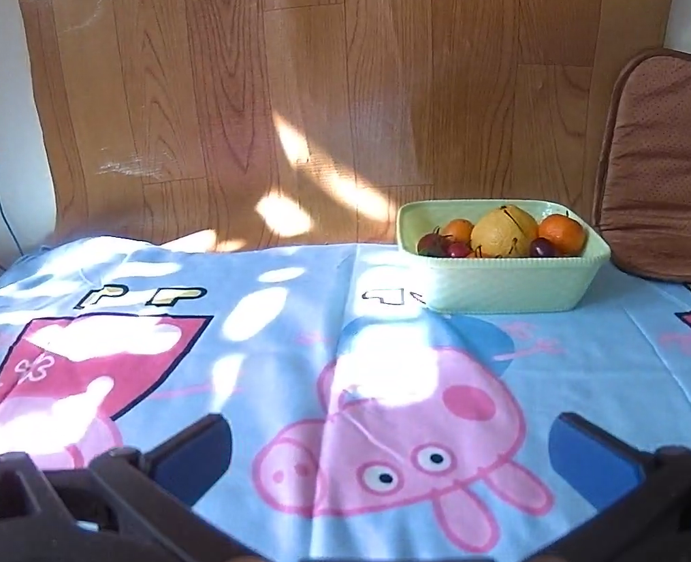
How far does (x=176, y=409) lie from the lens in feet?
1.04

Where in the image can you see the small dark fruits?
(436, 245)

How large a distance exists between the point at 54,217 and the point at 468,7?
59.3 centimetres

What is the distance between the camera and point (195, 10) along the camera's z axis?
49.7 cm

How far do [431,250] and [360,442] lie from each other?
0.779 feet

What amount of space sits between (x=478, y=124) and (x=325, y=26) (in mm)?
201

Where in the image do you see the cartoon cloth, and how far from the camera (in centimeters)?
(276, 336), 38.9 centimeters

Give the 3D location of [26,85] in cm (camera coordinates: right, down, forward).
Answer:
(-43.6, -26.4, 54.9)

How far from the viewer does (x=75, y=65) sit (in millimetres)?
529

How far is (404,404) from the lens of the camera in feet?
1.02

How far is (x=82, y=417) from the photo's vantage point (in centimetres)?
31.3

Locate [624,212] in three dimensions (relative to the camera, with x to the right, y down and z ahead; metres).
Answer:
(0.333, -0.086, 0.540)

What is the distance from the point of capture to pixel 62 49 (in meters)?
0.52

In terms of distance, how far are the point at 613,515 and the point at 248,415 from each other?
0.888 ft

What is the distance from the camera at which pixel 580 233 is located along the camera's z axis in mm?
417

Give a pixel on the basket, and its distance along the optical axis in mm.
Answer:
(504, 286), 381 mm

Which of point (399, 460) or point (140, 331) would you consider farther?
point (140, 331)

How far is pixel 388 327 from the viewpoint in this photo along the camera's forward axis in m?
0.39

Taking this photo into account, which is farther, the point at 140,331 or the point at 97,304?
the point at 97,304

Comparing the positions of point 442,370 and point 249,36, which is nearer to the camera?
point 442,370
